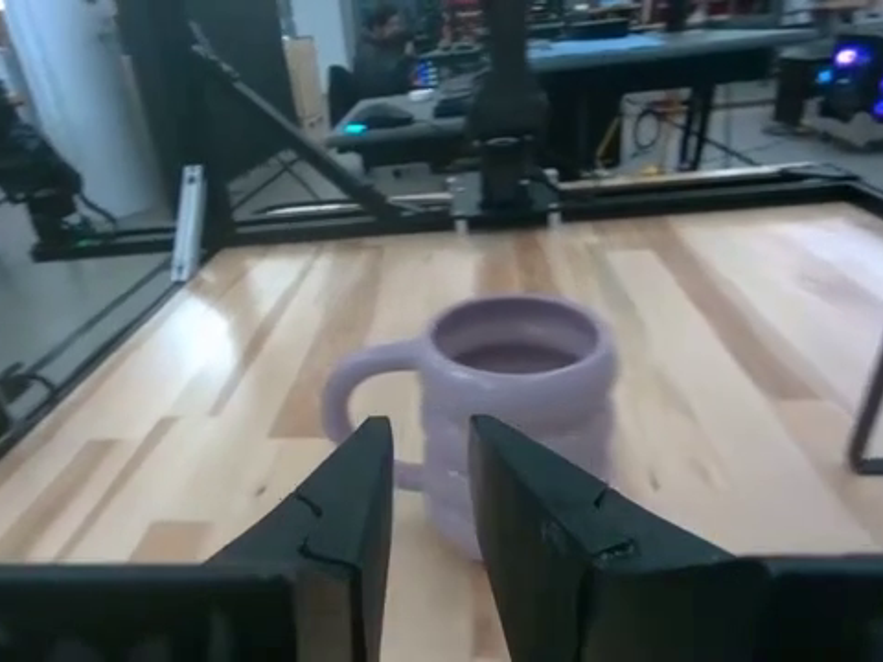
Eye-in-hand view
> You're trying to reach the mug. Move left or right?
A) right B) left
A
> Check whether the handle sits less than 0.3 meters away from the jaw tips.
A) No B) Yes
B
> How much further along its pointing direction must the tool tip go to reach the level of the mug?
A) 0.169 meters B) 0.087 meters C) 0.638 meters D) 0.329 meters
A
